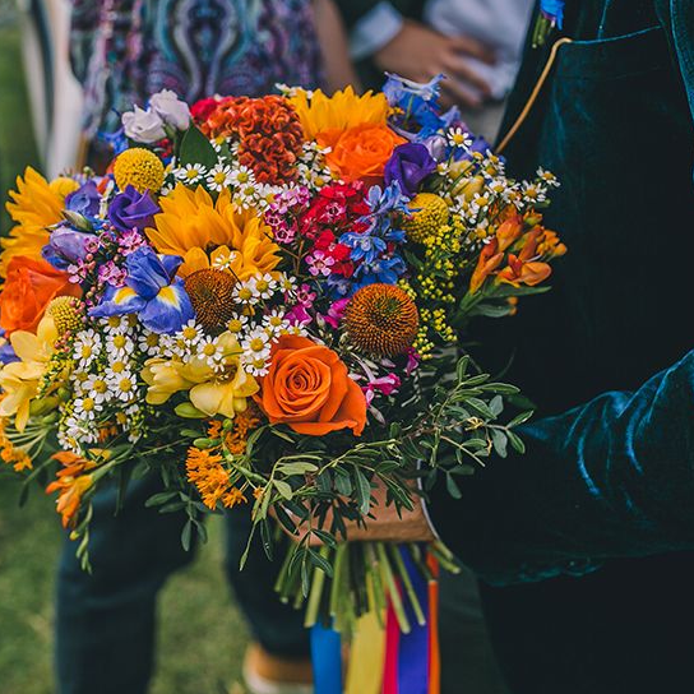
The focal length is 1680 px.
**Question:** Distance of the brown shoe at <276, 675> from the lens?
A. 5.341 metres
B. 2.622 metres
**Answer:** B

